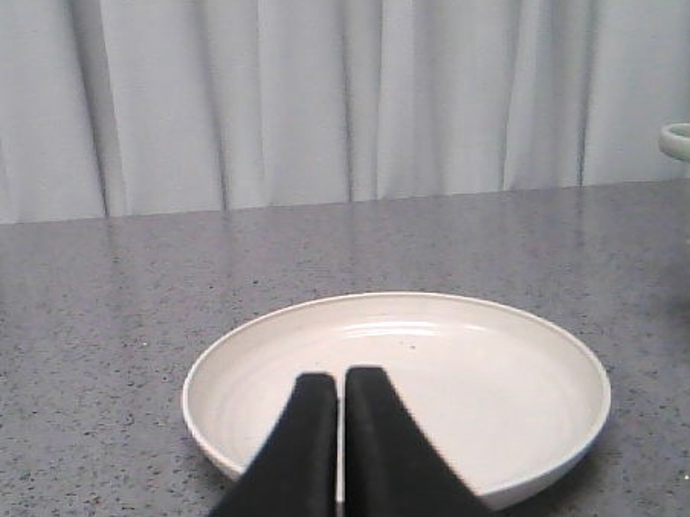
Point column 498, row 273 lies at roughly 56.3 centimeters from the camera.
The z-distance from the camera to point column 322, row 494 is 8.2 centimeters.
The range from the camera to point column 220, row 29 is 73.5 centimeters.
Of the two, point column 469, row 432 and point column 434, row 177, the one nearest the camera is point column 469, row 432.
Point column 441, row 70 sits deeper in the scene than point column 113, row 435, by 38.3 centimeters.
